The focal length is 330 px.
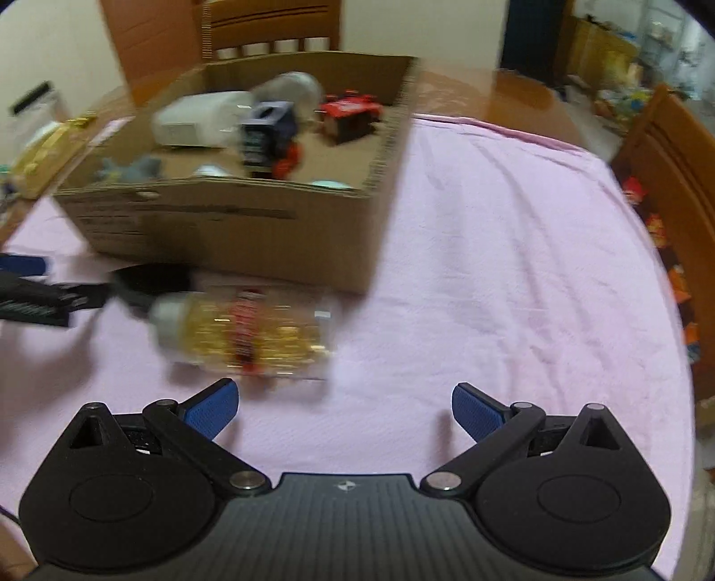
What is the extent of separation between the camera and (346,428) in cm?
15.8

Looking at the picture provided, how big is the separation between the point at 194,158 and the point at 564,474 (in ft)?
1.073

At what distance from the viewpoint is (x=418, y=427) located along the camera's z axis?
0.515 ft

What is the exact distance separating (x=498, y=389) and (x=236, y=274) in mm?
172

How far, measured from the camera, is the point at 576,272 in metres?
0.197

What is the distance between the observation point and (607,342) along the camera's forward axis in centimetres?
16.8

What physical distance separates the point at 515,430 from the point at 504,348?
0.111m

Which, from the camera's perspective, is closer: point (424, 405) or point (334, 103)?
point (424, 405)

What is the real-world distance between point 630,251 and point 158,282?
36.8cm

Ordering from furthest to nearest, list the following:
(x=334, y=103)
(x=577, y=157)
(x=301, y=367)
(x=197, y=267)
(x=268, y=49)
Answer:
(x=268, y=49), (x=577, y=157), (x=334, y=103), (x=197, y=267), (x=301, y=367)

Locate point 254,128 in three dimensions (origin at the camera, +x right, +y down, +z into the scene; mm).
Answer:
(-63, -120, 196)

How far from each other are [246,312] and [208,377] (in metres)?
0.065

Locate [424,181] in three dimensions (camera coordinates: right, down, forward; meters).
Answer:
(0.062, -0.101, 0.252)

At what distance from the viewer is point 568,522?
38 mm

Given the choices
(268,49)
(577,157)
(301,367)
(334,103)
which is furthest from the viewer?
(268,49)

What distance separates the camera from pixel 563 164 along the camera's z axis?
266 mm

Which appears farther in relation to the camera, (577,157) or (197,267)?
(577,157)

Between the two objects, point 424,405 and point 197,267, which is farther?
point 197,267

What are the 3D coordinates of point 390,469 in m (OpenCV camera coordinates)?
(0.021, 0.079, 0.147)

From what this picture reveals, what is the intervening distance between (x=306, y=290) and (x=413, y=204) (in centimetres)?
10.7

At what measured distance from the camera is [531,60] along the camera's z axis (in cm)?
240.4

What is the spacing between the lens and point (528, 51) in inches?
91.70

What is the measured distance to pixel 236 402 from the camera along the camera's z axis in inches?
4.90
